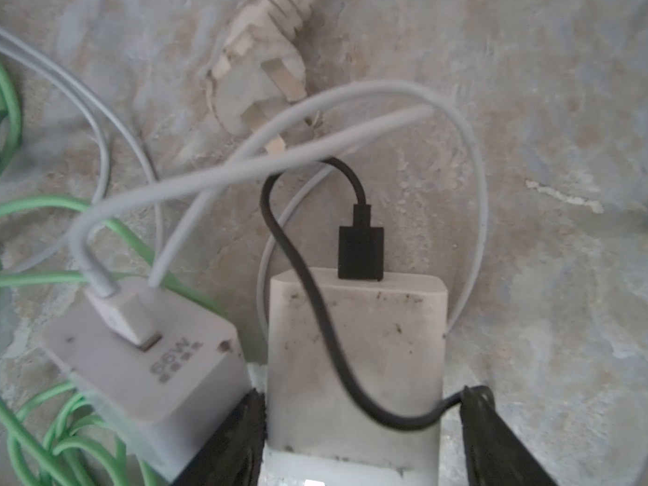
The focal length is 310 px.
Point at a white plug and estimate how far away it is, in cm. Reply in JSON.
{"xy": [257, 73], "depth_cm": 9.6}
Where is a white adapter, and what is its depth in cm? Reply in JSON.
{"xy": [167, 391], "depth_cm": 7.4}
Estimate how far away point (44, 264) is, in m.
0.139
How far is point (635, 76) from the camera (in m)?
0.104
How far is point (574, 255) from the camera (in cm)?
11.2
